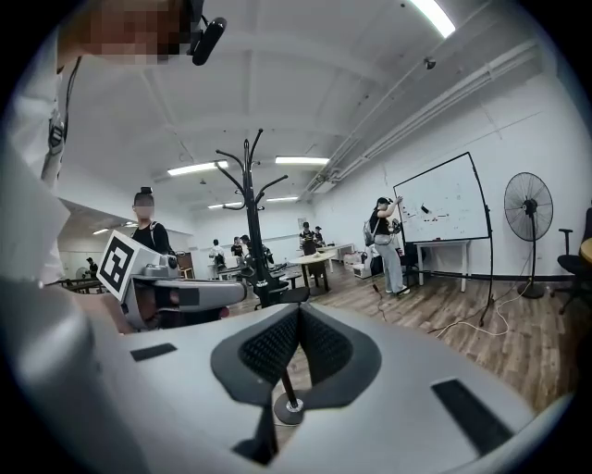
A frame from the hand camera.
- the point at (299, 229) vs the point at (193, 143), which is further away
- the point at (299, 229)
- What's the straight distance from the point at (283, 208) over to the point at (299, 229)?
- 1.14 metres
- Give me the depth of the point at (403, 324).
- 1.20 metres
